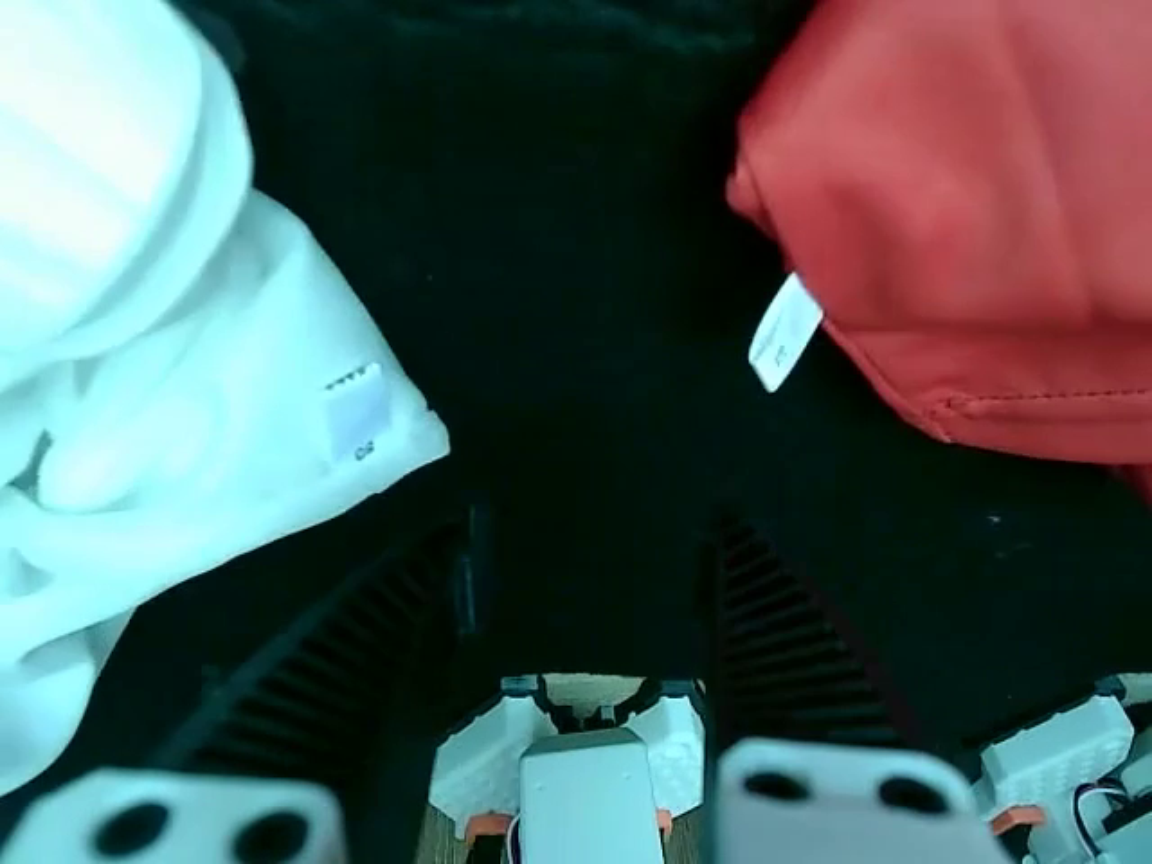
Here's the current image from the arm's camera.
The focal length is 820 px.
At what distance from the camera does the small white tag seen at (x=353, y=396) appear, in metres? 0.140 metres.
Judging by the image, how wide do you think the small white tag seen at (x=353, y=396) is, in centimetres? It measures about 1.1 centimetres.
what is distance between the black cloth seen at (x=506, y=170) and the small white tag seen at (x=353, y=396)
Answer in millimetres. It comes to 48 millimetres.
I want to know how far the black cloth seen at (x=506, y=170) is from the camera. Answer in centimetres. It's about 14.5 centimetres away.
